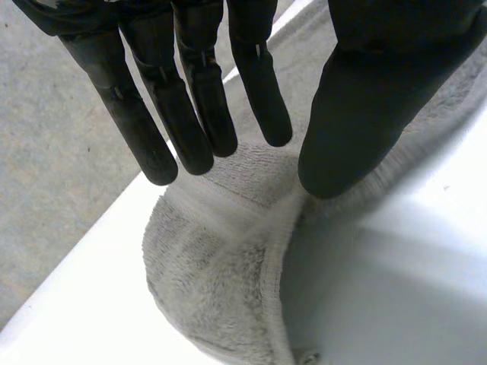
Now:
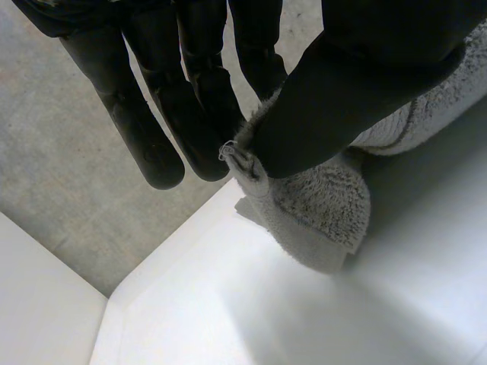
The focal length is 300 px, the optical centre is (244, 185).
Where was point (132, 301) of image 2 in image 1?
[15, 343]
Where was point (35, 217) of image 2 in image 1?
out of view
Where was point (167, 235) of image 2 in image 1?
[62, 256]
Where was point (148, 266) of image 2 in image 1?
[38, 297]
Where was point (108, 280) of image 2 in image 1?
out of view
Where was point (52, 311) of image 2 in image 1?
out of view
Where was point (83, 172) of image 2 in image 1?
out of view
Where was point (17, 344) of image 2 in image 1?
out of view
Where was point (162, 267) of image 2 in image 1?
[52, 295]
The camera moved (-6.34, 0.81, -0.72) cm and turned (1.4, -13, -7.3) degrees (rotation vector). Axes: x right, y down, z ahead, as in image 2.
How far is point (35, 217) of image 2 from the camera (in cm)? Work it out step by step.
Same point in image 1: out of view, so can't triangulate
Estimated depth ≈ 55.6 cm
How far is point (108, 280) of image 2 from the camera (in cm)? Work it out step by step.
Same point in image 1: out of view, so can't triangulate
Estimated depth ≈ 60.6 cm
